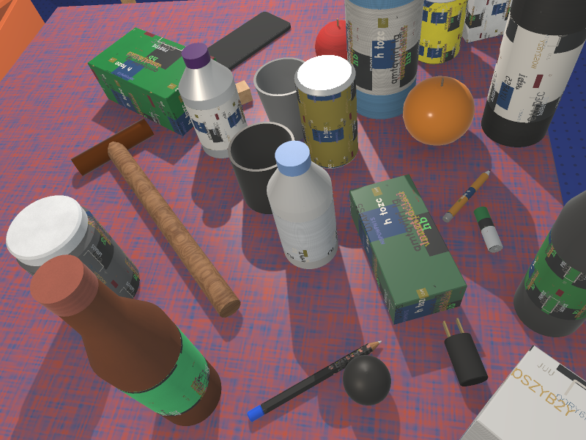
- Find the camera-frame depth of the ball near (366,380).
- The camera is 15.1 inches from the ball near (366,380).
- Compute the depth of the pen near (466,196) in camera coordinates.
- Approximately 20.2 inches.
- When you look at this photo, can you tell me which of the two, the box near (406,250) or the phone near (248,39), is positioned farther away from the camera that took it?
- It's the phone.
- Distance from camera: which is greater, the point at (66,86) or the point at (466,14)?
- Probably the point at (66,86).
